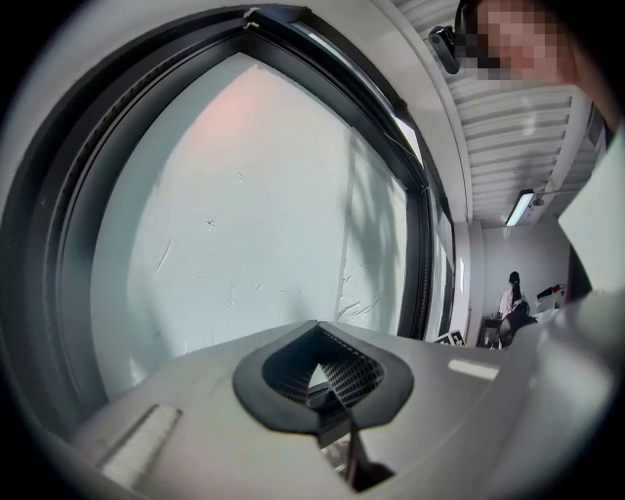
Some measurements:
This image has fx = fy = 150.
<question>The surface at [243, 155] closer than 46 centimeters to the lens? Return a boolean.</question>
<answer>true</answer>
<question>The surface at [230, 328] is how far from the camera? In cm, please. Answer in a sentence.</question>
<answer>The distance from the camera to the surface at [230, 328] is 17.5 centimeters.</answer>
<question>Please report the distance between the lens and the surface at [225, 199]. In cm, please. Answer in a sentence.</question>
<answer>The surface at [225, 199] appears at a camera distance of 18.0 centimeters.</answer>
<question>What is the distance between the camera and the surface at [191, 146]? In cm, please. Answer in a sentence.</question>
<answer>The surface at [191, 146] is at a depth of 14.7 centimeters.</answer>
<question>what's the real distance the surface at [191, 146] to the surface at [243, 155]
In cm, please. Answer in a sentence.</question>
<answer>The surface at [191, 146] and the surface at [243, 155] are 7.8 centimeters apart.</answer>
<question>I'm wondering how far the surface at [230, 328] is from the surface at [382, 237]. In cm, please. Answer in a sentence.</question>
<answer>As the crow flies, the surface at [382, 237] to the surface at [230, 328] is 43.6 centimeters.</answer>
